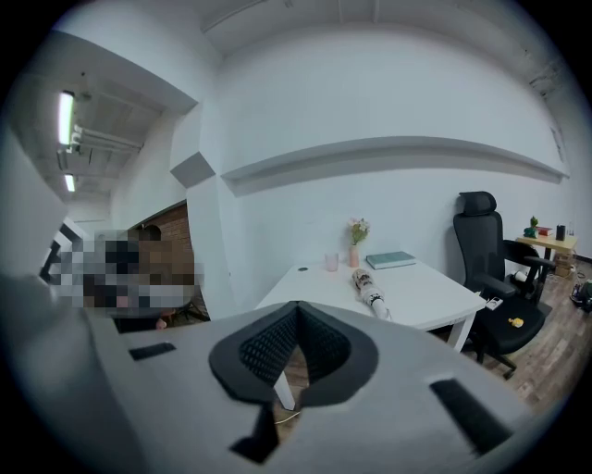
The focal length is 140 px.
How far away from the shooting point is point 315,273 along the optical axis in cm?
79.0

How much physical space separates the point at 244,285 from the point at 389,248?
1.13 metres

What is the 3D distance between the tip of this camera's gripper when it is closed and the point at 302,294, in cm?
50.4

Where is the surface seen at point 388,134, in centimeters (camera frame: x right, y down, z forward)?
(53.5, -57.9, 61.4)

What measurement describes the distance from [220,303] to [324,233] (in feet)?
3.33

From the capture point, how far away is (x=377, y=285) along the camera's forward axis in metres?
0.53

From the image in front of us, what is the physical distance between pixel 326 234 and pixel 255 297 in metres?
0.82

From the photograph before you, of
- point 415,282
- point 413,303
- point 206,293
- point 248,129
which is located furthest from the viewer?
point 206,293

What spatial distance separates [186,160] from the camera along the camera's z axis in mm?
805

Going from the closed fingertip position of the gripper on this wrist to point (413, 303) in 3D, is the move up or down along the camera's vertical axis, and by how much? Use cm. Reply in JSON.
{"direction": "down", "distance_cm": 17.7}

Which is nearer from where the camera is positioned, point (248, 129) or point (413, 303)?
point (413, 303)

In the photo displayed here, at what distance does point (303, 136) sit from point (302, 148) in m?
0.08

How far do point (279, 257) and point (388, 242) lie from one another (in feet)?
2.55

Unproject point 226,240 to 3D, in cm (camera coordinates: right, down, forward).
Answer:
(-51.8, 3.9, 96.7)

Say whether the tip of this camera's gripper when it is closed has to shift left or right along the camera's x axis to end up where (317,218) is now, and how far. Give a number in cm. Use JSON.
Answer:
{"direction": "right", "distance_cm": 15.2}

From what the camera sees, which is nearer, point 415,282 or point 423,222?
point 415,282

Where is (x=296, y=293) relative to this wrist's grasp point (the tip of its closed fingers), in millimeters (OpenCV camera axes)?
(8, 203, 471)

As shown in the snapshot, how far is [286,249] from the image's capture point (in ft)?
3.35

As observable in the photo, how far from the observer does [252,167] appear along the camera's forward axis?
0.91 meters

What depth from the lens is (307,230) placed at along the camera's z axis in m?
0.96

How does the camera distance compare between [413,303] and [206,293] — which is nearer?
[413,303]

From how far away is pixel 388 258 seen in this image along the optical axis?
0.72 m

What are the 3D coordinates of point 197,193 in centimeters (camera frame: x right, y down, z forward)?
(-81.5, -34.6, 98.6)

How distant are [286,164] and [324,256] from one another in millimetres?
720

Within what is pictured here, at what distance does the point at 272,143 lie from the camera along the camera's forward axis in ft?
2.64

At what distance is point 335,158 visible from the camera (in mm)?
861

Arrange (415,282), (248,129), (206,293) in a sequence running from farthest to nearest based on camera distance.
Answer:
(206,293), (248,129), (415,282)
